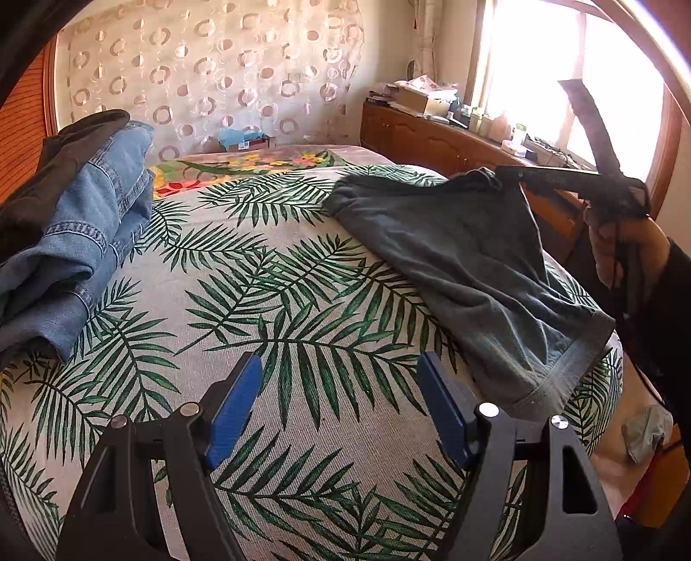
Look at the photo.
(1) Which is further off, pixel (350, 252) or pixel (265, 147)? Return JSON.
Solution: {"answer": "pixel (265, 147)"}
(2) Find the real distance, not the image one, between pixel (245, 87) and pixel (238, 174). (Unit: centimeters) Return JSON.
Solution: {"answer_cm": 108.8}
(3) does the camera sit more than 12 centimetres from pixel (309, 344)
Return JSON.
Solution: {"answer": true}
(4) Guess how far pixel (238, 174) is from the lens. (Unit: centimeters) Return JSON.
Solution: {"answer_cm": 97.3}
